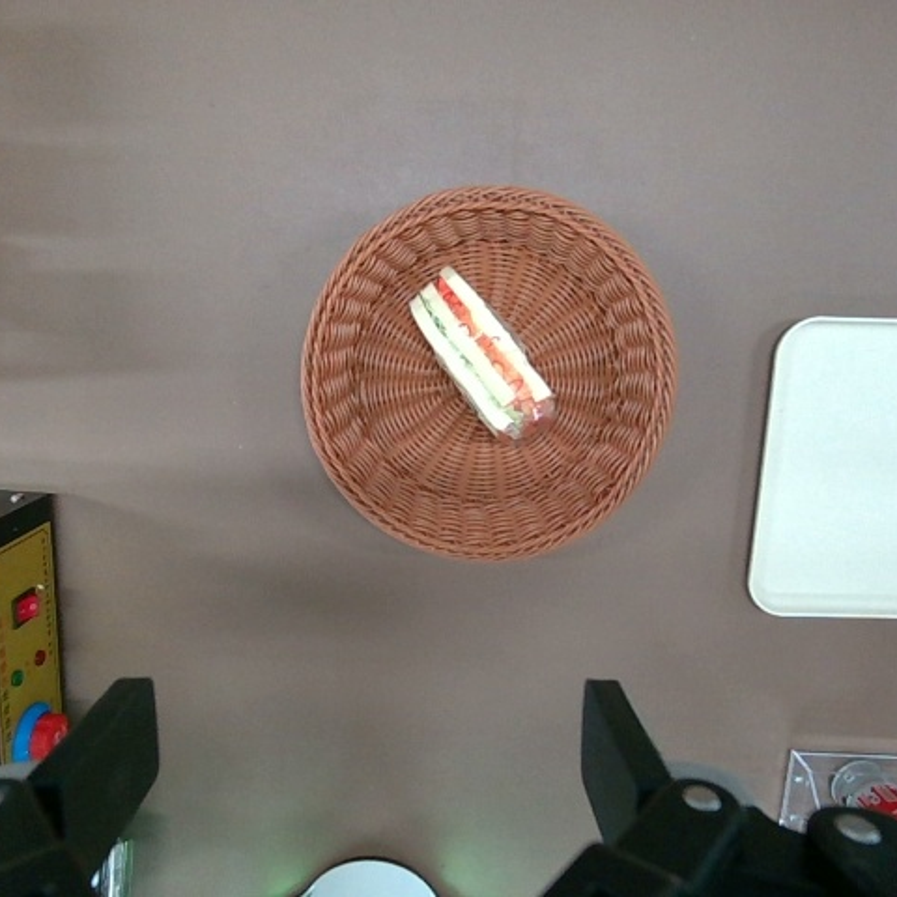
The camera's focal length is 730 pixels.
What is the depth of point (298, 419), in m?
0.633
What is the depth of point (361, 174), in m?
0.591
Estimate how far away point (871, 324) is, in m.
0.604
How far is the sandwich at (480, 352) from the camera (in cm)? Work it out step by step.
True size ~ 5.1 cm
Edge pixels: (450, 374), (508, 333)
Apparent size = sqrt((508 - 450)**2 + (374 - 333)**2) = 71 px
Depth = focal length * true size / apparent size = 730 * 5.1 / 71 = 52.4 cm
